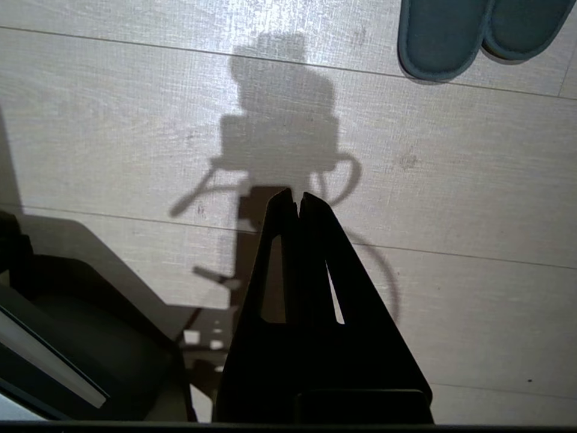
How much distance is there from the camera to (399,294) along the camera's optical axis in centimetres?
50.6

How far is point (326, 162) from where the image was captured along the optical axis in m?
0.446

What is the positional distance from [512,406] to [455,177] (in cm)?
36.1

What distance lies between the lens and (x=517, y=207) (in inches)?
18.64

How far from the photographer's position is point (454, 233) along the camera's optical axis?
1.579ft

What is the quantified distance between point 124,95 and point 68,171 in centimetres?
11.3

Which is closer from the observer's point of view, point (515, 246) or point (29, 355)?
point (29, 355)

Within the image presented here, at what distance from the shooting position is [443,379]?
550 mm

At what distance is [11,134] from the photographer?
1.380 feet

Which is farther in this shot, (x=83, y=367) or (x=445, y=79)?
(x=445, y=79)

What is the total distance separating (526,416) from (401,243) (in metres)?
0.339

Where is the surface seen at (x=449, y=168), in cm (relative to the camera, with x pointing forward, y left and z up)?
(45.5, -18.4, 5.5)

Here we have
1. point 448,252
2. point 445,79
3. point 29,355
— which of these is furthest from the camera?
point 448,252

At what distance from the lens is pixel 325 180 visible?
453 millimetres

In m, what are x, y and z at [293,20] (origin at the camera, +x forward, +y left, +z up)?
(0.398, -0.004, 0.201)

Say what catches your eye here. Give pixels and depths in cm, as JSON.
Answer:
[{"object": "slippers", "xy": [475, 30], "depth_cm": 39.2}, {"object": "floor", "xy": [481, 180], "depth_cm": 46.1}]

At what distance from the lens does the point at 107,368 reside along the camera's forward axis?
33.5cm

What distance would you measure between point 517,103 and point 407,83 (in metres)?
0.124
